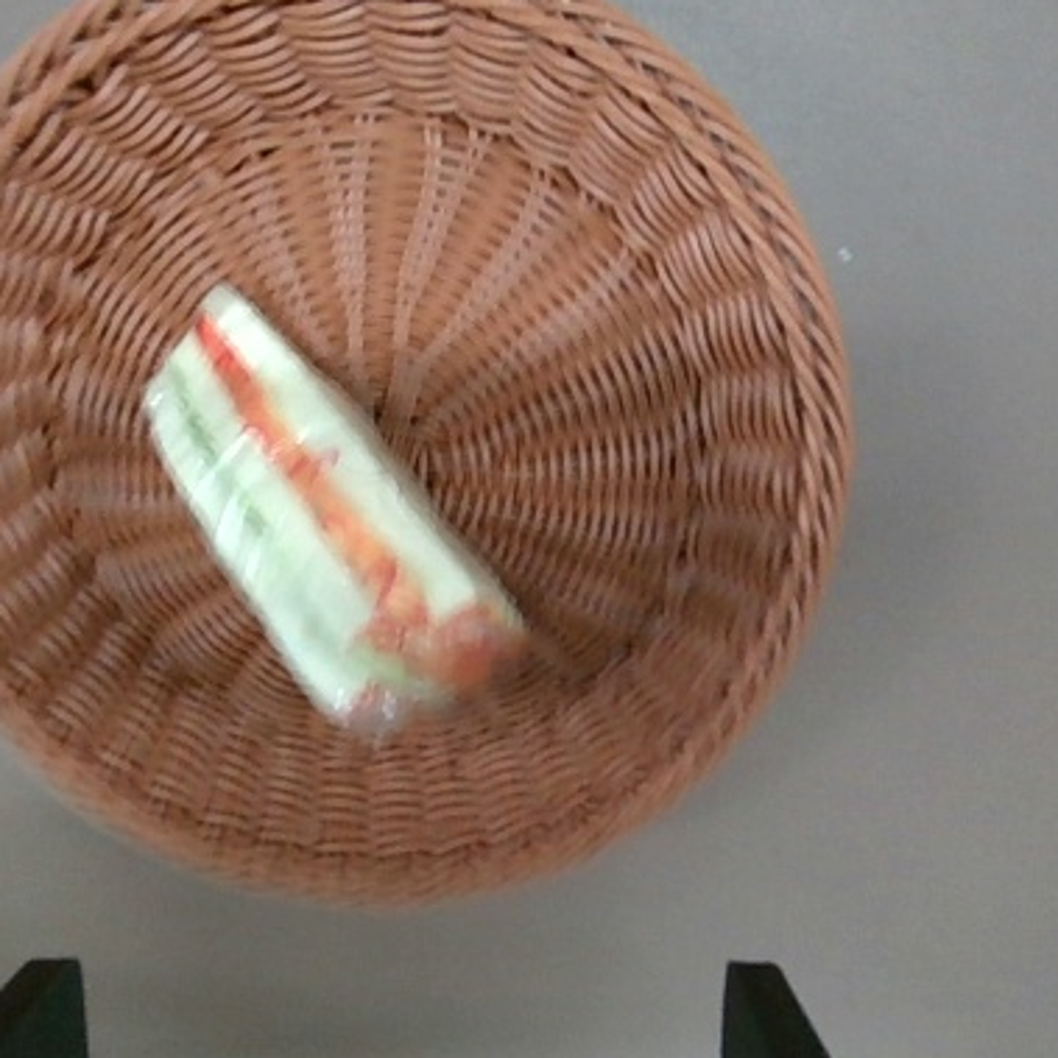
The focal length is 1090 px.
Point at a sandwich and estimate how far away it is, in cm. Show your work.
Position in the image: (333, 542)
Edge pixels: (232, 581), (390, 453)
Size in the image = √((390 - 232)² + (581 - 453)²) = 203 px
True size ≈ 5.4 cm
Distance from the camera = focal length · true size / size in the image = 1090 · 5.4 / 203 = 29.0 cm
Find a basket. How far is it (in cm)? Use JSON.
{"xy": [710, 280], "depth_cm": 32.6}
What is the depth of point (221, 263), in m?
0.345
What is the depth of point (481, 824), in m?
0.381
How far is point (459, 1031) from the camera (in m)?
0.464
